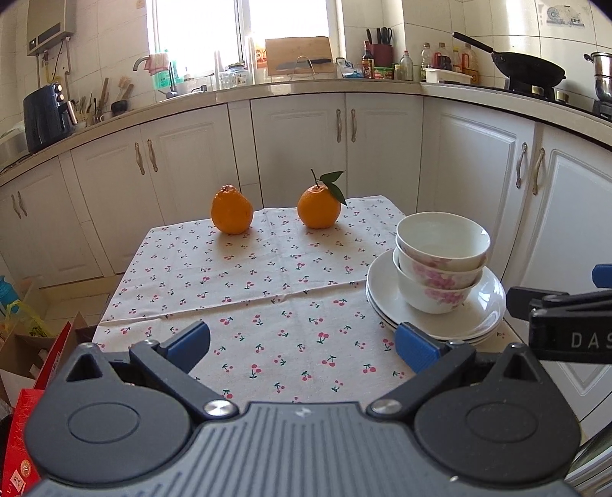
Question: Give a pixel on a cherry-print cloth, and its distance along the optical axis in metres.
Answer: 248,283, 0.415m

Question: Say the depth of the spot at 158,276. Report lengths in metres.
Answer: 0.438m

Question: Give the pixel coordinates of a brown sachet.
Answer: Not found

